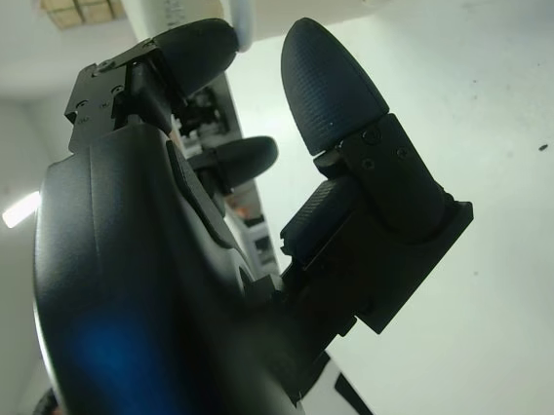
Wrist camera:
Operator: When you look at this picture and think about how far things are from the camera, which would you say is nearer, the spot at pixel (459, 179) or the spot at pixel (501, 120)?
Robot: spot at pixel (501, 120)
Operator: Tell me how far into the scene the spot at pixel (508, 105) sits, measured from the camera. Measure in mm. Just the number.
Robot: 174
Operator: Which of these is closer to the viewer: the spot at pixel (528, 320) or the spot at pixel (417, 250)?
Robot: spot at pixel (417, 250)
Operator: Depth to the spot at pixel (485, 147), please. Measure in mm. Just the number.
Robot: 193
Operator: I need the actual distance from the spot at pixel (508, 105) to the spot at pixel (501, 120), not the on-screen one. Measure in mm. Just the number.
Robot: 9
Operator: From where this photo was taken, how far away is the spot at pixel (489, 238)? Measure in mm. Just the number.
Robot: 213
